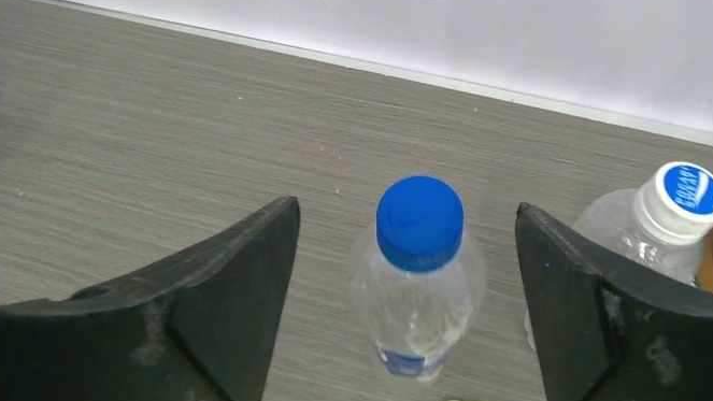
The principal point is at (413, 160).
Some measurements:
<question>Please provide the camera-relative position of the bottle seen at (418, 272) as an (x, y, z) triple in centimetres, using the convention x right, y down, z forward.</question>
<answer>[0.2, 3.9, 16.0]</answer>
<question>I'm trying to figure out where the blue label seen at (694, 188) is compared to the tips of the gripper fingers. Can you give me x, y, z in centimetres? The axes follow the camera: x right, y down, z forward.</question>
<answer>[12.1, -0.5, 4.5]</answer>
